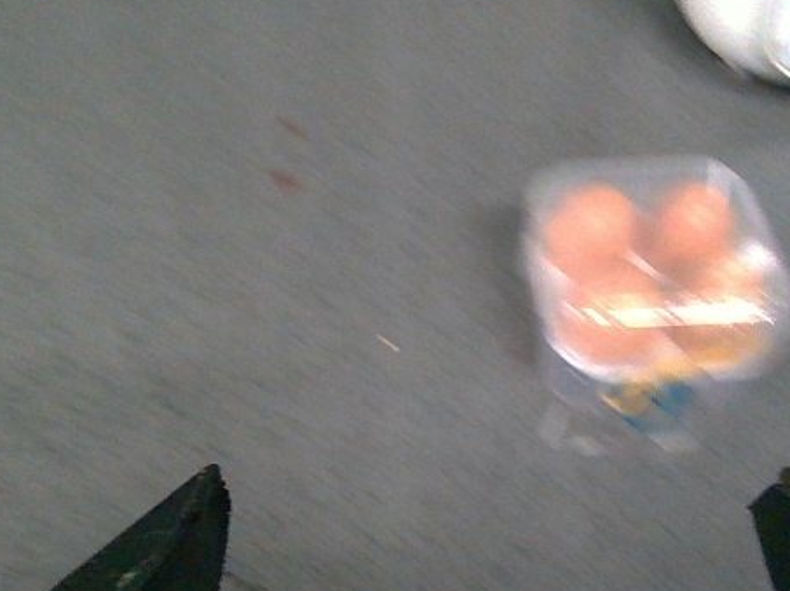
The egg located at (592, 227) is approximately 0.035 m in width.
